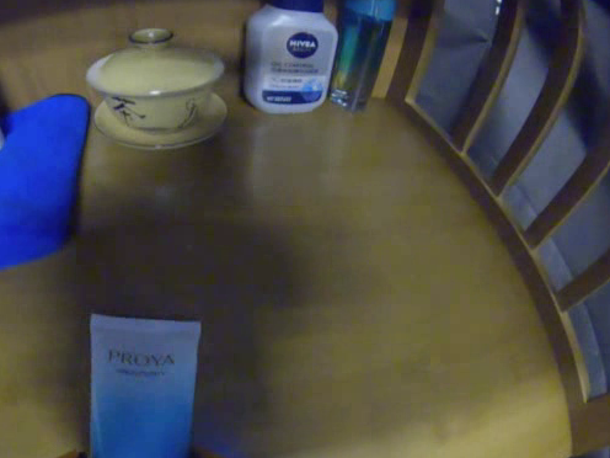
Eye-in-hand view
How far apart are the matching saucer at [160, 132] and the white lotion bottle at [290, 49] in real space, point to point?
about 11.2 centimetres
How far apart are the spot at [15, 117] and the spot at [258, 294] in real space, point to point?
about 23.0 centimetres
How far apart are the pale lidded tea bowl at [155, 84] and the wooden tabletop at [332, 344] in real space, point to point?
about 17.9 centimetres
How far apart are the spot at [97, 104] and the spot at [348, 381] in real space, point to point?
about 27.2 centimetres
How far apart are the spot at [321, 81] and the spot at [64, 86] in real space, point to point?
about 18.6 centimetres
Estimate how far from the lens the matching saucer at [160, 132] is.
about 22.5 centimetres
